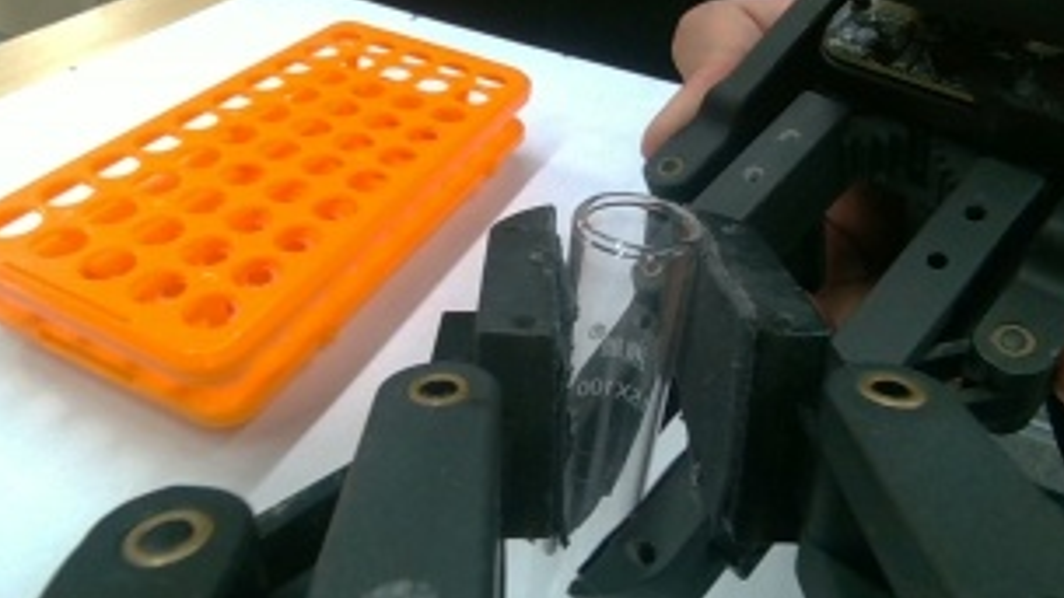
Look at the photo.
After a vertical flip (top swapped with bottom), which half of the image would the orange rack @ x=187, y=257 be in, left or right?
Answer:
left
Which way should the wrist camera pan, right or left, to push the orange rack @ x=187, y=257 out of the image soonest?
Answer:
right
